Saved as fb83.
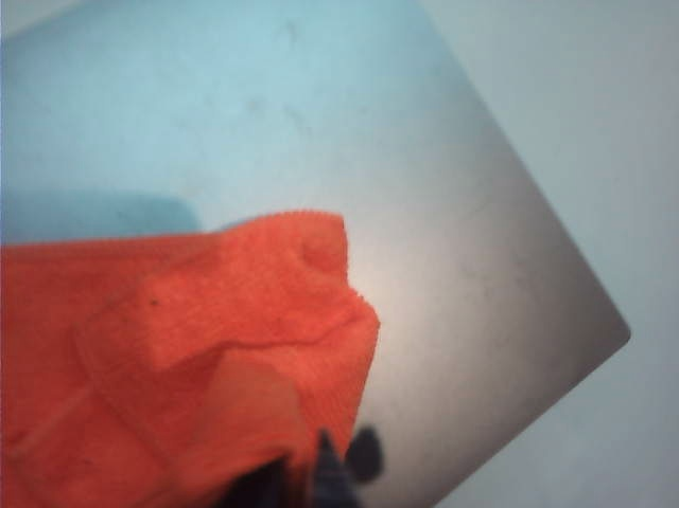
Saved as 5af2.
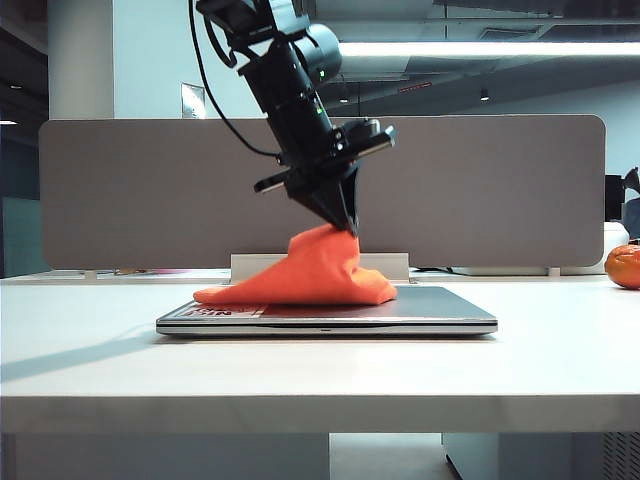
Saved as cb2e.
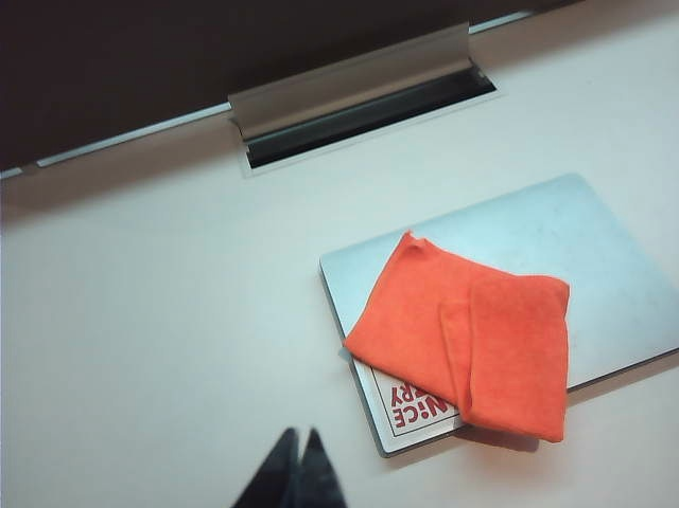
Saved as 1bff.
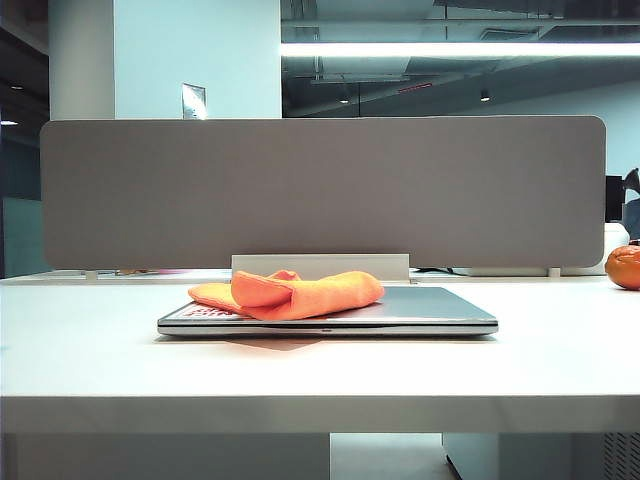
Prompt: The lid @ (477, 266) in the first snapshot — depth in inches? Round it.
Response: The depth is 8 inches.

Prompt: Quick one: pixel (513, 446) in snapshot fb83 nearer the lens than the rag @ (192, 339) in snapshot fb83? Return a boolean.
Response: false

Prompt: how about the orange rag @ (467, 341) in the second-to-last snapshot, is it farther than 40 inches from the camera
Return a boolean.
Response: false

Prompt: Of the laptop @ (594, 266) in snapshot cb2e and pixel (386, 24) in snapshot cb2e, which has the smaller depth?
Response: The closer one is the laptop @ (594, 266) in snapshot cb2e.

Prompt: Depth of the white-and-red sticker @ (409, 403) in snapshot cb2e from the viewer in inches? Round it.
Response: It's 18 inches away.

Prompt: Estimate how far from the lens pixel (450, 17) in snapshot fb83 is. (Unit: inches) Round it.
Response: Looks like 9 inches.

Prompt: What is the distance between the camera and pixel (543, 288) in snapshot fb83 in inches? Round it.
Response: I'd estimate 8 inches.

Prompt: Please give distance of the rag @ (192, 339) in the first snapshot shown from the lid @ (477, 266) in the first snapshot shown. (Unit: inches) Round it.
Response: Just about 4 inches.

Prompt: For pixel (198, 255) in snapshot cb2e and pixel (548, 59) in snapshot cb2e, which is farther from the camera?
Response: pixel (548, 59) in snapshot cb2e

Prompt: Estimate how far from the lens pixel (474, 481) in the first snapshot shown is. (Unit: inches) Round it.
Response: The camera is 8 inches from pixel (474, 481) in the first snapshot shown.

